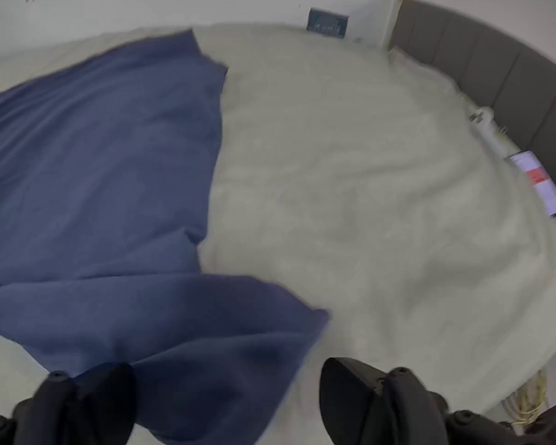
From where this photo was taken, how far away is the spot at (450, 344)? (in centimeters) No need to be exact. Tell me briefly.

Around 15 cm.

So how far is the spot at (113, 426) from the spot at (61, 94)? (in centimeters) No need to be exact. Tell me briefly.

Looks like 45 cm.

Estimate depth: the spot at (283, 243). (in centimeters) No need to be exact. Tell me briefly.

It's 18 cm away.

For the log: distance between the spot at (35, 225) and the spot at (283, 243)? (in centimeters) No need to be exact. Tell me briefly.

20 cm or so.

